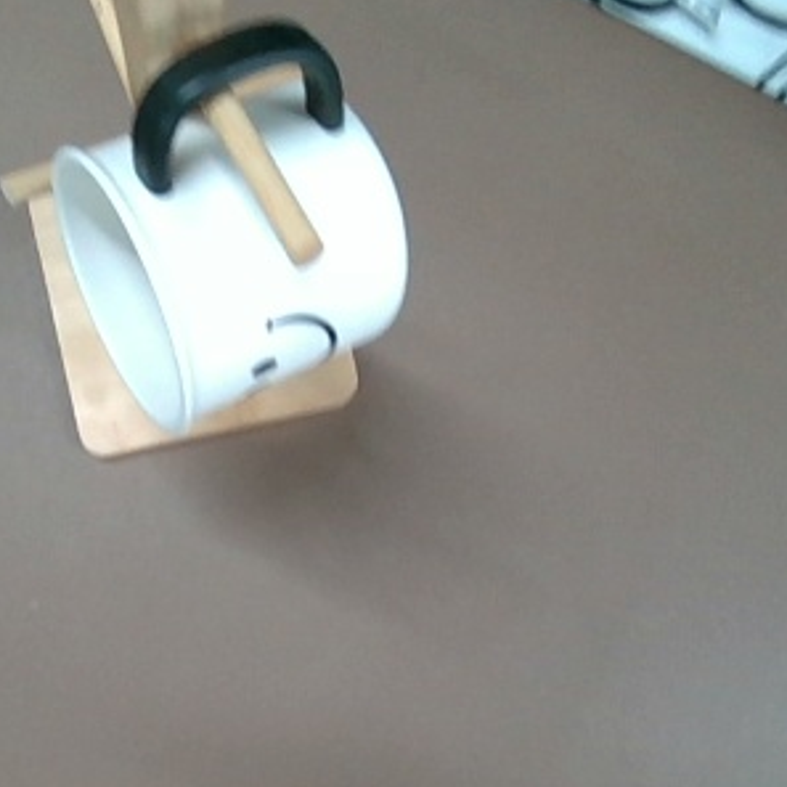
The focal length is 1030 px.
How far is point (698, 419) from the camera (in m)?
0.602
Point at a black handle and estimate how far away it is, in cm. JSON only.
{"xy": [263, 46], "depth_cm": 27.2}
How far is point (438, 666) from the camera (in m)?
0.592
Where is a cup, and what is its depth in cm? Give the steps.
Position in the image: (205, 314)
Opposite edges: (159, 79), (302, 369)
Apparent size = √((302 - 159)² + (369 - 79)²) = 323 px
True size ≈ 9.8 cm
Depth = focal length · true size / apparent size = 1030 · 9.8 / 323 = 31.3 cm
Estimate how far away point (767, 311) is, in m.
0.605
